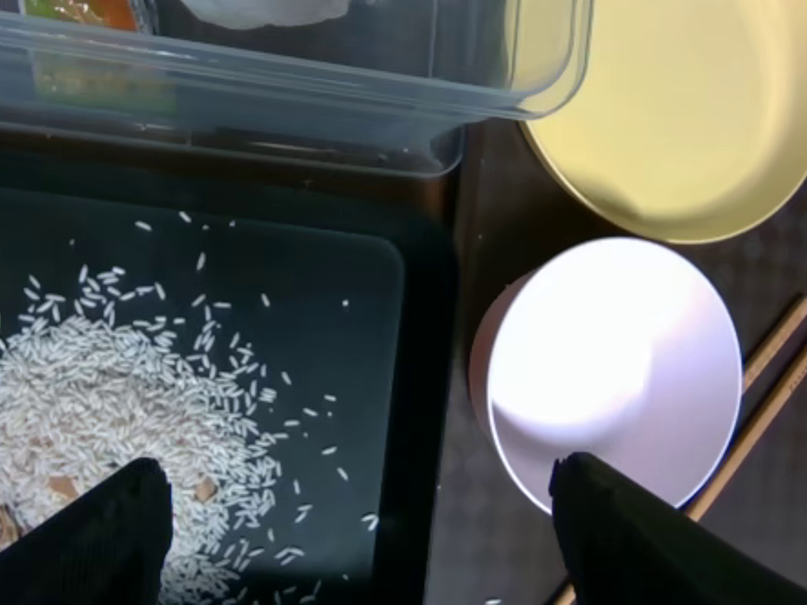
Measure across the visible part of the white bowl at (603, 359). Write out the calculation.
Actual size ≈ 11.8 cm
Edges: (470, 379), (739, 368)
Apparent size = √((739 − 470)² + (379 − 368)²) = 269 px
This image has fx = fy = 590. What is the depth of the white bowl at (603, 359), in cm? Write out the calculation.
Distance from the camera = focal length × actual size / apparent size = 590 × 11.8 / 269 = 25.9 cm
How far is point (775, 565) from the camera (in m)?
0.316
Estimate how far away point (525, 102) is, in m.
0.172
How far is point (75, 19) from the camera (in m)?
0.214
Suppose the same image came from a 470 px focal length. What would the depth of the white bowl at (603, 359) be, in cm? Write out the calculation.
Distance from the camera = focal length × actual size / apparent size = 470 × 11.8 / 269 = 20.6 cm
